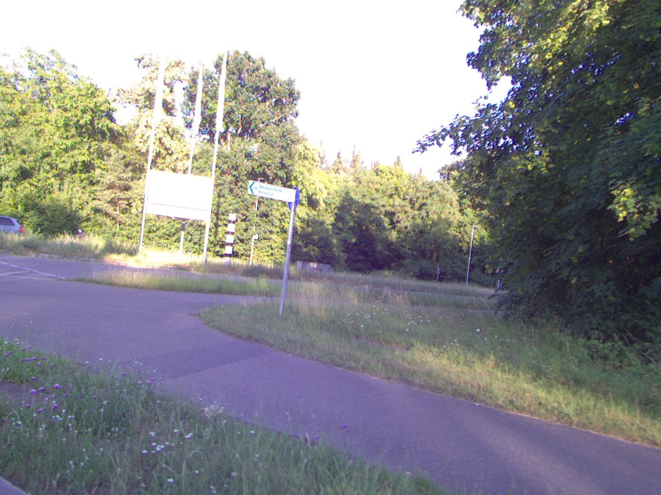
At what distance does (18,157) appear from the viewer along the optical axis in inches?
1581

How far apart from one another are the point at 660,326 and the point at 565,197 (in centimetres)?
283

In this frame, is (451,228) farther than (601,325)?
Yes

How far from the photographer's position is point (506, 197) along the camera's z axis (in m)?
9.17

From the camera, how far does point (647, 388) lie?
6.64 meters

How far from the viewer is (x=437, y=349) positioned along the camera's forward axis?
27.9 ft

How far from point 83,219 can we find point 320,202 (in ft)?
93.5

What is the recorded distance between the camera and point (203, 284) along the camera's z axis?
561 inches

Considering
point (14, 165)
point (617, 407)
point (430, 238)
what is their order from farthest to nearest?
point (430, 238) > point (14, 165) > point (617, 407)

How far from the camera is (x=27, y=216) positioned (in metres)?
38.5

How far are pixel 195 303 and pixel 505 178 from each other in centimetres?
708

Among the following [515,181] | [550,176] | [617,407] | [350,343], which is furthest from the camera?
[515,181]

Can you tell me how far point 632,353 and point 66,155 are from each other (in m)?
51.5

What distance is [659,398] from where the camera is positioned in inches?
250

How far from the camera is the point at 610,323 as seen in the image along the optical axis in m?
9.11

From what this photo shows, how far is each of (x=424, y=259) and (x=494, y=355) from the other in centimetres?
6373

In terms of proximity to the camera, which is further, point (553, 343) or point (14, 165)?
point (14, 165)

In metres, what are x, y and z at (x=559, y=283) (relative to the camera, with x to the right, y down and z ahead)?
(5.11, 0.79, 11.28)

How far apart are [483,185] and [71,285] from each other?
10.4m

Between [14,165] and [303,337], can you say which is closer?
[303,337]

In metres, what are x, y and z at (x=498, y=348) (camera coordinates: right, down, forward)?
(3.05, 1.79, 9.06)

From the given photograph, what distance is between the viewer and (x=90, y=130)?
47.8 m

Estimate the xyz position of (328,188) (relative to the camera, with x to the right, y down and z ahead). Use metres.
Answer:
(-0.34, -8.03, 69.42)
